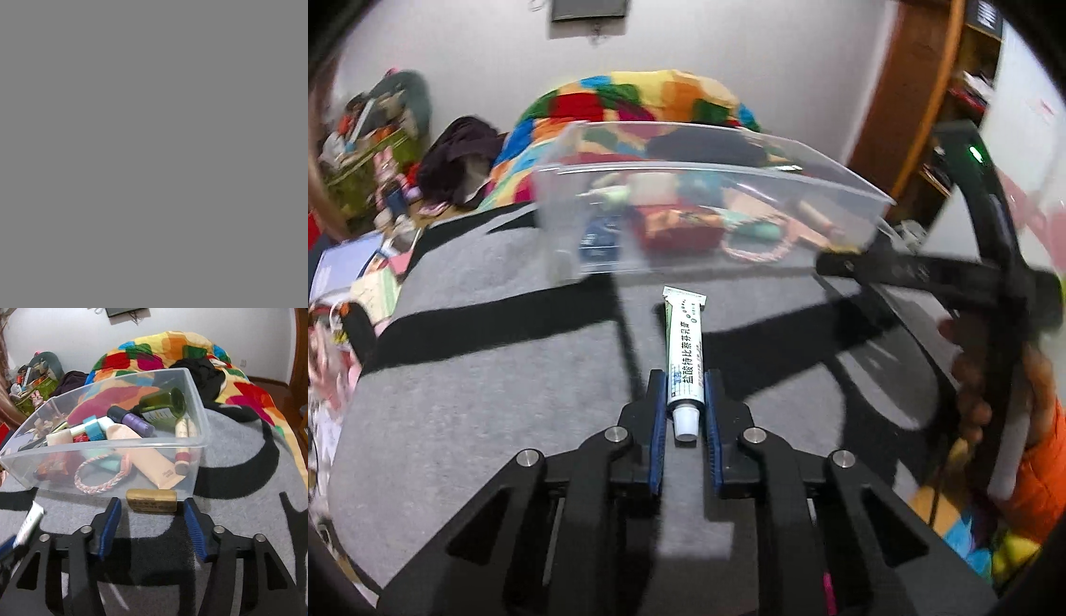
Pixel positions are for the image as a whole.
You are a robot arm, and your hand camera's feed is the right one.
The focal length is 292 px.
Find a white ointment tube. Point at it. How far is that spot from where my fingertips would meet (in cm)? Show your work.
Where the fingertips would meet: pixel (686, 381), depth ≈ 13.1 cm
White ointment tube: pixel (685, 351), depth ≈ 12.8 cm
Ahead = object depth - fingertip depth = 12.8 - 13.1 = -0.3 cm
Right of the fingertips ≈ -0.1 cm
Down from the fingertips ≈ -1.5 cm
Straight-line distance = sqrt(ahead^2 + right^2 + down^2) = sqrt((-0.3)^2 + (-0.1)^2 + (-1.5)^2) = 1.5 cm
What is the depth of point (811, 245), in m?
0.201
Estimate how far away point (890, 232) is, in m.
0.314
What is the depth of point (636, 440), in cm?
7.8
